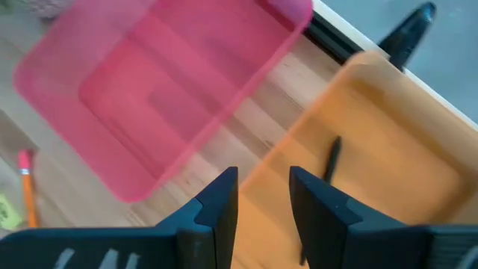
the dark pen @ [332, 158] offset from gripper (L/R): 0.09 m right
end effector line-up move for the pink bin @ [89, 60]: 0.20 m left and 0.04 m up
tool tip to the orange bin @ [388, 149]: 0.22 m
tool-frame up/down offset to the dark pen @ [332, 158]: 0.06 m down
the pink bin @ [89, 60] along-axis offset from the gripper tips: 0.22 m
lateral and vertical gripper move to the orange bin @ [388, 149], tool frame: 0.15 m right and 0.05 m down
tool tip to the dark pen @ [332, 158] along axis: 0.15 m
